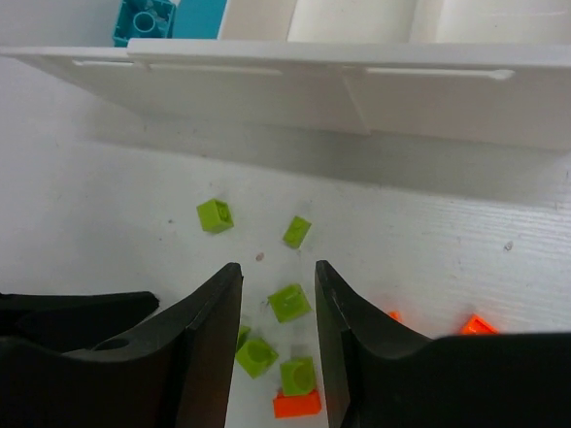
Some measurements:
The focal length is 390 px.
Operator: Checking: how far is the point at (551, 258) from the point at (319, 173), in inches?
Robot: 4.7 in
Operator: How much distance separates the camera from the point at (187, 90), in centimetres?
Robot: 19.1 cm
